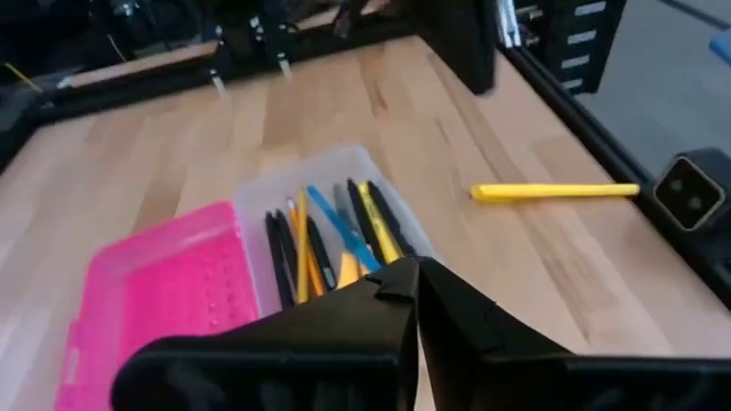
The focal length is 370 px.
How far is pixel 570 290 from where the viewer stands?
26.4 cm

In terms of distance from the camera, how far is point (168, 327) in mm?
298

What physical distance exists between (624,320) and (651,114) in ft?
5.001

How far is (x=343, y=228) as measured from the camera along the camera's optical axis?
31.8cm

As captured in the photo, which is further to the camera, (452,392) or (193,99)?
(193,99)

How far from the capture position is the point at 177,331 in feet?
0.965

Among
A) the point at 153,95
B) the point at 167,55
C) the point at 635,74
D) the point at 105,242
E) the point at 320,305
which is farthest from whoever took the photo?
the point at 635,74

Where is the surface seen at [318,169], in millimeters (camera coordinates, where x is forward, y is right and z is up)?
(362, -49, 39)

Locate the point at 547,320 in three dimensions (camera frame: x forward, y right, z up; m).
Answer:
(0.253, 0.123, -0.076)

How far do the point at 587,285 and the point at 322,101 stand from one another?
375 mm

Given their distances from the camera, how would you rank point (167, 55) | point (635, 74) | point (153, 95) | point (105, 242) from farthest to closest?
point (635, 74) → point (167, 55) → point (153, 95) → point (105, 242)

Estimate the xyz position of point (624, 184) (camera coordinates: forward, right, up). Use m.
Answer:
(0.319, 0.223, 0.022)

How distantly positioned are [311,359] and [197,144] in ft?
1.650

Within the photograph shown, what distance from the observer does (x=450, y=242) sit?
1.016 feet

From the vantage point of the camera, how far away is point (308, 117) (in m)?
0.473

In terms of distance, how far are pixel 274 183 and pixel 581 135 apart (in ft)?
1.011

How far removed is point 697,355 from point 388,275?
0.250 meters

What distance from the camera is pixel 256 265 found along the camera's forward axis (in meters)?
0.301

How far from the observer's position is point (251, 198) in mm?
348

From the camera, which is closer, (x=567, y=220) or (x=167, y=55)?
(x=567, y=220)

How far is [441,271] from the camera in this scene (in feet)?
0.302

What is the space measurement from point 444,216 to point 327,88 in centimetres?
28.4
